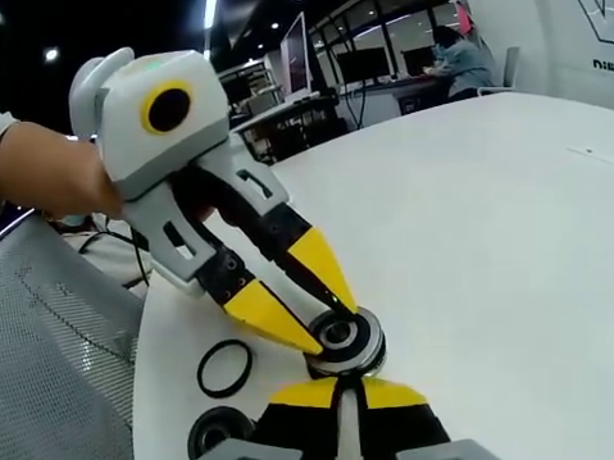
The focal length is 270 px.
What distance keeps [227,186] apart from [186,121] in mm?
45

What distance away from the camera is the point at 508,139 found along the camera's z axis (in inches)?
12.36

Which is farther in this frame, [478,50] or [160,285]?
[478,50]

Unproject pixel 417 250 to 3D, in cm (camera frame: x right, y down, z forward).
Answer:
(7.9, 1.4, 18.4)

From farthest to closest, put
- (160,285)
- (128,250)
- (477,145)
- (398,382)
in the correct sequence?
(128,250) > (477,145) > (160,285) > (398,382)

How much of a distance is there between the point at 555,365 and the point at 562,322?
2.8 cm

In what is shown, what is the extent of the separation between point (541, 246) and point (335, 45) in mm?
4846

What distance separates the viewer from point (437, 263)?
0.165 meters

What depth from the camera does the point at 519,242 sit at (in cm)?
14.8

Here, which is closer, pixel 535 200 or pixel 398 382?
pixel 398 382

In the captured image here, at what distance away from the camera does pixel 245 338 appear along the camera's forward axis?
0.171 m

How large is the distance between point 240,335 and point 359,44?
4.705 meters

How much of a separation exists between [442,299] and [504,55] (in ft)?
7.777

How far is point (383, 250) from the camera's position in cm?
19.8

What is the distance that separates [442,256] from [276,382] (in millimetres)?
135

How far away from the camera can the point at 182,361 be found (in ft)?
0.555

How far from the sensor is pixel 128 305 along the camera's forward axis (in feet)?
0.846

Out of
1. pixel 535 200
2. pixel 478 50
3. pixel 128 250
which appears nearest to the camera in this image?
pixel 535 200

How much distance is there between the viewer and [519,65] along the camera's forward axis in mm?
1235

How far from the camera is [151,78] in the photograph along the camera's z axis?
0.095 meters

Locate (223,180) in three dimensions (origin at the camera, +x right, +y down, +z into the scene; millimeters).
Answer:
(-47, -28, 147)

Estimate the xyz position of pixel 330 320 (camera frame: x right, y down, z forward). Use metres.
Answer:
(0.011, 0.046, 0.132)

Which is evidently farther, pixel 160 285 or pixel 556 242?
pixel 160 285
